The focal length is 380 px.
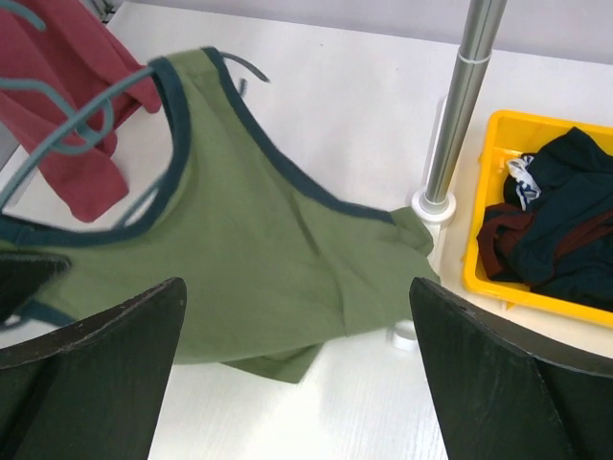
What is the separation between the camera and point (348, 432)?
1.325 ft

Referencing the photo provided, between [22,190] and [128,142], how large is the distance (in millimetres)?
180

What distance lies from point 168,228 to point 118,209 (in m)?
0.240

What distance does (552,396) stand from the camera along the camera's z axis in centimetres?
6.6

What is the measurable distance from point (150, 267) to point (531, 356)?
343 millimetres

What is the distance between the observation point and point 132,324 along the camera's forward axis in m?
0.101

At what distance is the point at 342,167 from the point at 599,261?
32.5cm

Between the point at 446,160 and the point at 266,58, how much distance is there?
413 mm

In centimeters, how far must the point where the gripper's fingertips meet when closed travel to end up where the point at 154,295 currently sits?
5.4

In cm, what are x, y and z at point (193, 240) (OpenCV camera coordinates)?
(-11.5, 0.7, 38.3)

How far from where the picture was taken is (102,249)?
334 millimetres

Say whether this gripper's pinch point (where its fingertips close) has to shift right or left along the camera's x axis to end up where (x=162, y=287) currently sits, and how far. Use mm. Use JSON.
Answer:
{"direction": "left", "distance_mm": 44}

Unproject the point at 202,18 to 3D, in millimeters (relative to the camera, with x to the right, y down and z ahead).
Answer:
(-199, -411, 712)

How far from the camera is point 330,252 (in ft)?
1.442

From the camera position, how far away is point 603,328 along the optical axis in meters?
0.417

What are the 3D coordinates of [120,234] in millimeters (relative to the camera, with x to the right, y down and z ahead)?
(-169, 1, 339)

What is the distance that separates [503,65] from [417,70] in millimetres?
134

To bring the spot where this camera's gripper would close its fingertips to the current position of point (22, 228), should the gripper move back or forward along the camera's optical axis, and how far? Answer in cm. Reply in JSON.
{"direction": "forward", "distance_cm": 13.9}

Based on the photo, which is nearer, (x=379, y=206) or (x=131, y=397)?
(x=131, y=397)

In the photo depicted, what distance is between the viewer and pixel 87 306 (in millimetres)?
325

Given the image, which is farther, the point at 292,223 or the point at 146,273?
the point at 292,223

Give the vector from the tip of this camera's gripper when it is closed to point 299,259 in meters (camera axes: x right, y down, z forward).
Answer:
(-0.005, 0.010, 0.290)

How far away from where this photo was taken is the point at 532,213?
417mm

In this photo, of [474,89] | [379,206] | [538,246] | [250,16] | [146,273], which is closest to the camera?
[474,89]

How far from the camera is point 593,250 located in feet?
1.329

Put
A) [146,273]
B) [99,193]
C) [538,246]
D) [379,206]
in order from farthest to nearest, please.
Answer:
[99,193], [379,206], [538,246], [146,273]

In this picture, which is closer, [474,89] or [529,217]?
[474,89]
